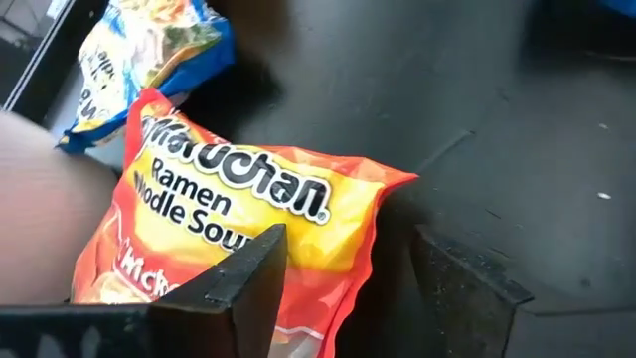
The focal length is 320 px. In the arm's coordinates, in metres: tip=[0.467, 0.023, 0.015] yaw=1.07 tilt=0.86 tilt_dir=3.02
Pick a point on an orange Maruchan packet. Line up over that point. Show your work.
Orange Maruchan packet: at (248, 215)
Going straight down, the gripper lands at: (350, 238)
Gap right in the image ≈ -0.028 m
Gap up in the image ≈ 0.006 m
Image right, in the arm's axes = (cos(yaw), sin(yaw)) = (cos(1.07), sin(1.07)) = (0.480, 0.877)
Image up, in the arm's axes = (-sin(yaw), cos(yaw)) = (-0.877, 0.480)
Move = gap right × image right + gap up × image up = -0.028 × (0.480, 0.877) + 0.006 × (-0.877, 0.480) = (-0.019, -0.022) m
New position = tip + move = (0.467, 0.023) + (-0.019, -0.022) = (0.448, 0.001) m
Distance to move = √((-0.019)² + (-0.022)²) = 0.029 m
Lined up to begin with (within 0.02 m)? 0.029 ≥ 0.02, so no
